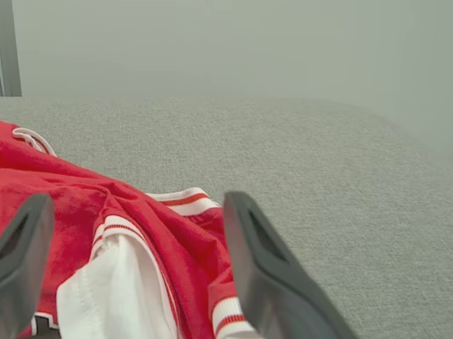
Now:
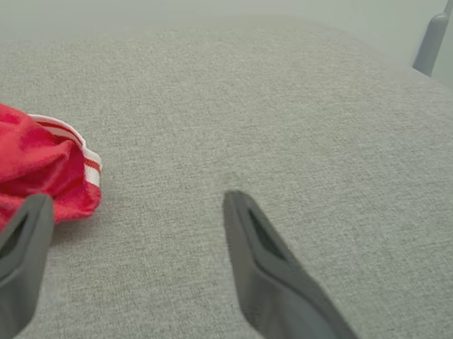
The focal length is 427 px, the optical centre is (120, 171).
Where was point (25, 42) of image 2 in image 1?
[82, 106]
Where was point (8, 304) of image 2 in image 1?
on the gripper
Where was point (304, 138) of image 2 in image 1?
[358, 247]
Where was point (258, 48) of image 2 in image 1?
[311, 139]
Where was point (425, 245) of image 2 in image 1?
out of view
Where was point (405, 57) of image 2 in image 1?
out of view
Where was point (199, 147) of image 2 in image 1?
hidden
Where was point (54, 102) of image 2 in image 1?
[109, 176]
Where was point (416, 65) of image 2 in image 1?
out of view
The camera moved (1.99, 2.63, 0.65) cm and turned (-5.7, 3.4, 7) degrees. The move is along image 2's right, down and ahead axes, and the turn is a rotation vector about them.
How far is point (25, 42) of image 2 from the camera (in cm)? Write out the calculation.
Same point in image 1: (82, 106)
Lens distortion: small
Without the rotation = (82, 106) rotated by (5.7, -3.4, -7) degrees = (45, 68)
Parallax in y = 68 - 42 = 26 px
Pixels from centre = 68 - 171 = -103 px
Depth = (focal length × move down - pixels from centre × move ahead) / parallax = (427 × 2.63 - (-103) × 0.65) / 26 = (1123.01 - (-66.95)) / 26 = 1189.96 / 26 = 45.8 cm
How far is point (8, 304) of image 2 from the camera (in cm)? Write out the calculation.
Same point in image 1: it moves with the camera, so can't triangulate
Estimated depth ≈ 8.0 cm
